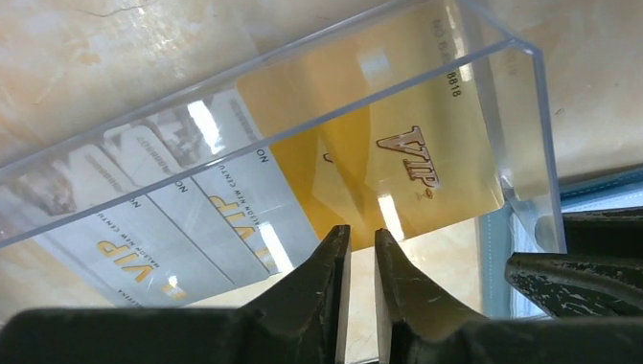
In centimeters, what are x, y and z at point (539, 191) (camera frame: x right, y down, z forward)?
(9.1, 0.4, 16.5)

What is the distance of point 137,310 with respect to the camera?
0.035 meters

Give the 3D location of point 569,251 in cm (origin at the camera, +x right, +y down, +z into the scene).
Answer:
(7.5, 2.1, 11.8)

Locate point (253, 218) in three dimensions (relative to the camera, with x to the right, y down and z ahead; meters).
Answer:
(-0.027, 0.015, 0.171)

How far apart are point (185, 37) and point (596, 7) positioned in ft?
0.445

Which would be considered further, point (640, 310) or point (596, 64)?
point (596, 64)

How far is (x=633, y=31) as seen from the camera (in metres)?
0.132

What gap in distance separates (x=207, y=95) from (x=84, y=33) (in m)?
0.041

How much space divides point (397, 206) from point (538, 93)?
0.219 feet

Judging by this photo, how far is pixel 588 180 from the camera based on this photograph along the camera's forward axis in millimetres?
169

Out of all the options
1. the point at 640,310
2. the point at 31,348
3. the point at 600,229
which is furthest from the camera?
the point at 600,229

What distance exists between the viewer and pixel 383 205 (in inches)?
6.28

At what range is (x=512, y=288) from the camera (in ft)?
0.692

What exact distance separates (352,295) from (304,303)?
0.143 meters

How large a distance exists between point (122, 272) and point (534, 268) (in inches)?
6.63

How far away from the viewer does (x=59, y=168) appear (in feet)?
0.564

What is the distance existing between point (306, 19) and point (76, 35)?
75 millimetres

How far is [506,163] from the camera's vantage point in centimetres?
16.4

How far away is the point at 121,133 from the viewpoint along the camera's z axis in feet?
0.530

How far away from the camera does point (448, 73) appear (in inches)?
5.05

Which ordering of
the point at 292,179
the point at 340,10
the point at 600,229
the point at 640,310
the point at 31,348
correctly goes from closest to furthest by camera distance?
the point at 31,348, the point at 640,310, the point at 600,229, the point at 340,10, the point at 292,179

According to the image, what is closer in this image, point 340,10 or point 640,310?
point 640,310
